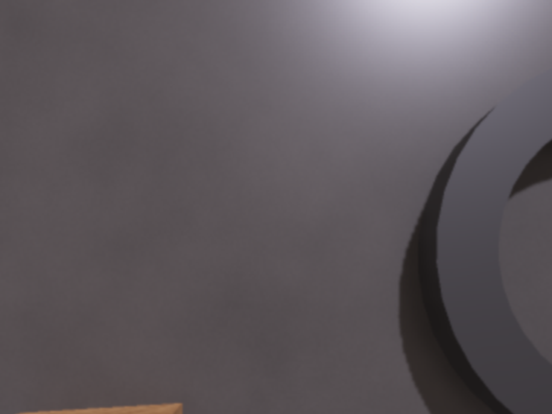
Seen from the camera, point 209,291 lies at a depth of 9.6 in.
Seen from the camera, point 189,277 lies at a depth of 9.6 in.
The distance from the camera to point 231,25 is 10.0 in.
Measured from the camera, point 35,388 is 9.4 in away.
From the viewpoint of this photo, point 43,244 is 9.6 in away.
